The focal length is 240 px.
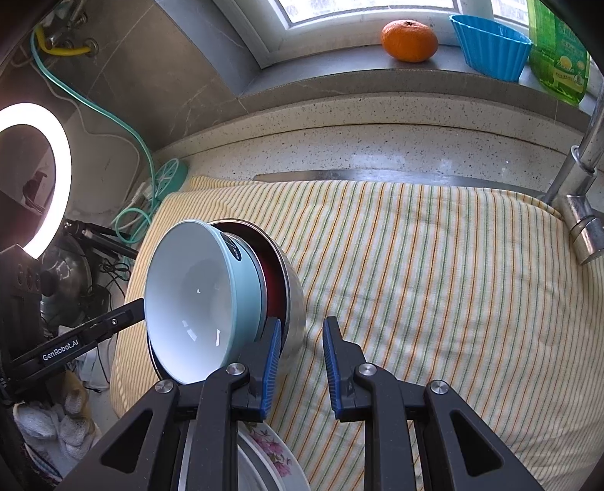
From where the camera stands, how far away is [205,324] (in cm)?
16.4

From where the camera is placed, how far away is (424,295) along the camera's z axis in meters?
0.164

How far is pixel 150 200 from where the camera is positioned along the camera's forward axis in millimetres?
433

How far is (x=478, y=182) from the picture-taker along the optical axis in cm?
20.8

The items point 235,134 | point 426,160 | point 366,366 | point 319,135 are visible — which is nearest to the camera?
point 366,366

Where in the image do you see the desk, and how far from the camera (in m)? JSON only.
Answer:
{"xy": [377, 149], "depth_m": 0.286}

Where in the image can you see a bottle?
[558,49]

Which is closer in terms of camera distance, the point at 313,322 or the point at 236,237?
the point at 236,237

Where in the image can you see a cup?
(490,47)

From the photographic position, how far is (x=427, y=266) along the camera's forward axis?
17.3cm

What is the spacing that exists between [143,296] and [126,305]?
175mm

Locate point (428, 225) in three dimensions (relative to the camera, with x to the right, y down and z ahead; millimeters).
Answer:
(112, -19, 188)

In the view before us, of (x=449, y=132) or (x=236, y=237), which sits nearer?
(x=236, y=237)

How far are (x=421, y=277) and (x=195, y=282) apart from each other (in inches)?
6.92

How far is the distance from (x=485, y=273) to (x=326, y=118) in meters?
0.299

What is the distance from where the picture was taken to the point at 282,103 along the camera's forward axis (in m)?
0.331

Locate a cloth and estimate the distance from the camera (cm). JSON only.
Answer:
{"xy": [434, 272], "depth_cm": 16.8}

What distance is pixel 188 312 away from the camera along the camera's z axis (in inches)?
6.49

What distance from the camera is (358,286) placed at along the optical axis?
18.8cm

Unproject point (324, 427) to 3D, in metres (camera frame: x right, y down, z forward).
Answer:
(0.018, 0.144, 0.148)

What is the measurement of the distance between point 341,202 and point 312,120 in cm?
18.7
